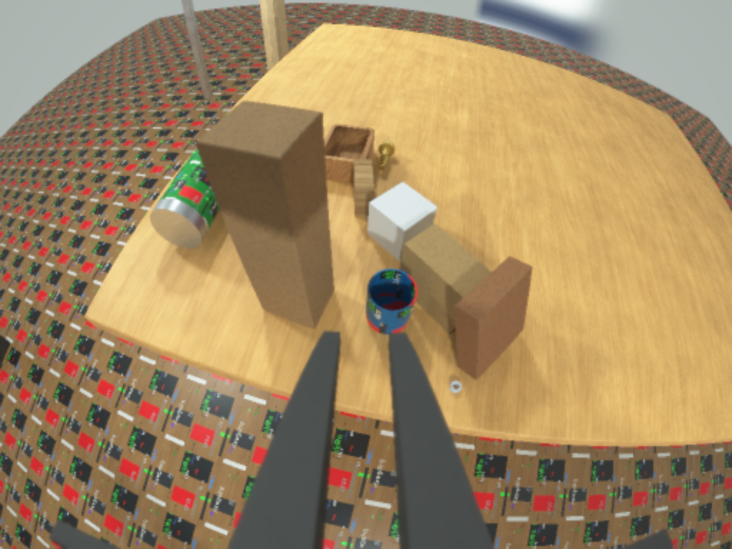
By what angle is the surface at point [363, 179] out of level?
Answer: Roughly 0 degrees
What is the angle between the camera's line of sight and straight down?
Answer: Roughly 33 degrees
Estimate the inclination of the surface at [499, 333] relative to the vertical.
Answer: Roughly 22 degrees
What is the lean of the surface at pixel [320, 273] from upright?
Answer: Roughly 0 degrees
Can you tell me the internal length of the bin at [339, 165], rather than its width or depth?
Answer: Roughly 7 centimetres
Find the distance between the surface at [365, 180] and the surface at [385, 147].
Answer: Roughly 11 centimetres
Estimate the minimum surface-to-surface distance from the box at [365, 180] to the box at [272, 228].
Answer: Roughly 10 centimetres
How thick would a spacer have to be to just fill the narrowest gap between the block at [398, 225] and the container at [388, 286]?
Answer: Roughly 4 centimetres
